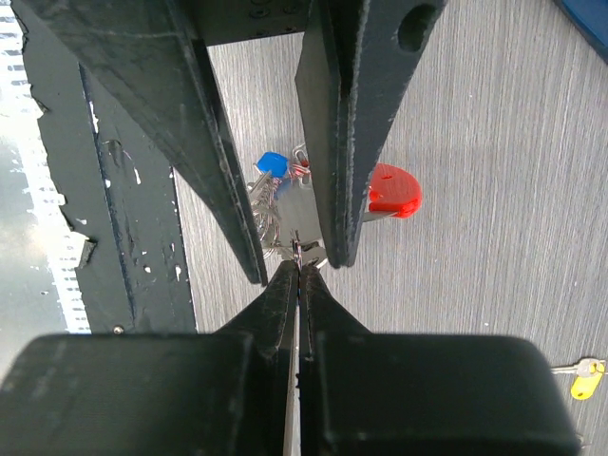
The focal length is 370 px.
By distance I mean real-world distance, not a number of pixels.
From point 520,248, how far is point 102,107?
0.385 m

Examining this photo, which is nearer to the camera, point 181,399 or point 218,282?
point 181,399

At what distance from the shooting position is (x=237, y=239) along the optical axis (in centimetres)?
10.2

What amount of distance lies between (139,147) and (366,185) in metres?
0.270

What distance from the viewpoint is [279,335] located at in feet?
0.254

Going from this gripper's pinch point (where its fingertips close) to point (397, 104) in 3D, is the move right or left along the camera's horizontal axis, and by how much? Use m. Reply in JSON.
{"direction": "right", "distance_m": 0.023}

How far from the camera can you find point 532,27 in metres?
0.282

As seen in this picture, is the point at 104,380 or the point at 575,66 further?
the point at 575,66

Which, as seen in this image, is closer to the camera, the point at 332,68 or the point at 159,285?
the point at 332,68

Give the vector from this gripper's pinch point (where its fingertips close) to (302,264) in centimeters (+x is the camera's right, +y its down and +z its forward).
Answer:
(0.2, -0.4, -0.7)

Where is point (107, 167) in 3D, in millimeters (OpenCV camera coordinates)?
(-170, -51, 317)

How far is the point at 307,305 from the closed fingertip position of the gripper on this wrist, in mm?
51

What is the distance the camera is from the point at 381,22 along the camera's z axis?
2.57 inches

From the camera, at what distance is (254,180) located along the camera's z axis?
32.1 cm

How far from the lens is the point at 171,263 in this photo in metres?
0.346

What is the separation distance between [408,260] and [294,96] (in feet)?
0.586

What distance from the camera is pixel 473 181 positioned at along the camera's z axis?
1.055 feet

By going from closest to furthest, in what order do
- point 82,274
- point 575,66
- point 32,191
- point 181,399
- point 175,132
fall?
point 181,399 → point 175,132 → point 575,66 → point 32,191 → point 82,274

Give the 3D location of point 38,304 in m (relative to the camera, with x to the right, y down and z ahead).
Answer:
(-0.260, 0.075, 0.358)

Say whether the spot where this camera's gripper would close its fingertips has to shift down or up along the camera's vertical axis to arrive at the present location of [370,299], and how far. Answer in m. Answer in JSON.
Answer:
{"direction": "down", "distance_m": 0.051}

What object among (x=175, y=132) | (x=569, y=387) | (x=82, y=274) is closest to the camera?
(x=175, y=132)

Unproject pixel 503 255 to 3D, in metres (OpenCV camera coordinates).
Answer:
(0.185, 0.025, 0.344)

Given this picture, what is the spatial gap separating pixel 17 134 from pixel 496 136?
0.399m

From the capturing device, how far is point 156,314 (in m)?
0.363

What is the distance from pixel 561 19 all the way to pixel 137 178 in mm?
362

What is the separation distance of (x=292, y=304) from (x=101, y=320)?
0.337 meters

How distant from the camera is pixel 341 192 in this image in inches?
3.89
